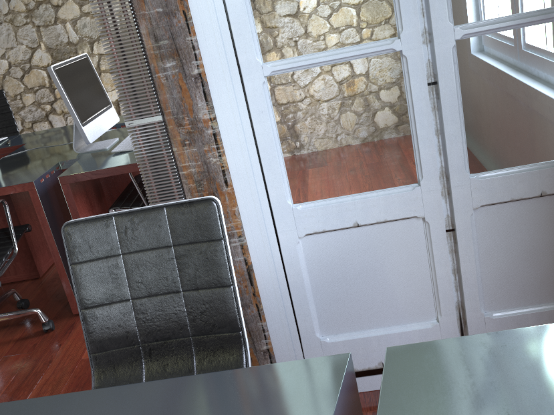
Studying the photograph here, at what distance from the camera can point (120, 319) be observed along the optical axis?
5.24 feet

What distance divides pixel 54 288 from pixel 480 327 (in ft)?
7.96

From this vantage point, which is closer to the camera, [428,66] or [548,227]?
[428,66]

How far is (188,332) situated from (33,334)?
173 cm

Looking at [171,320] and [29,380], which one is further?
[29,380]

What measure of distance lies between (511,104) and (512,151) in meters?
0.15

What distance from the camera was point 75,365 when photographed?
104 inches

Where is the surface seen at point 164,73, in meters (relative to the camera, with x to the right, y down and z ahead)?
(-0.33, -0.39, 1.70)

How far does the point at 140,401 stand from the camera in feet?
4.06

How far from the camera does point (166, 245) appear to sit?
5.10 feet

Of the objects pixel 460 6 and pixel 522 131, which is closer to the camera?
pixel 460 6

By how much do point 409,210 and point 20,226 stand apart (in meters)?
2.08

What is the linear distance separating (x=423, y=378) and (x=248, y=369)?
36 centimetres

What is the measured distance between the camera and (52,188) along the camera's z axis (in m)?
2.97

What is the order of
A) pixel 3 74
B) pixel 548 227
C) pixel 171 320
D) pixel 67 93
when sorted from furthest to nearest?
pixel 3 74 → pixel 67 93 → pixel 548 227 → pixel 171 320

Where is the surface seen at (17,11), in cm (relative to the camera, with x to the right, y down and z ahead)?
(-202, -152, 456)

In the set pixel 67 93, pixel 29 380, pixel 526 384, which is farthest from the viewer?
pixel 67 93

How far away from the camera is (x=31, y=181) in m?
2.82

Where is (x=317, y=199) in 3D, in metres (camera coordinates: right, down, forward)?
(0.13, -0.02, 1.85)

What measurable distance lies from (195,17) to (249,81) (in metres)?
0.23

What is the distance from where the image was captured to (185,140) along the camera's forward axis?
1.78 metres

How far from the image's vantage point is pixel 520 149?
175 centimetres

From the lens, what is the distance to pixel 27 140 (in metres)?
3.84
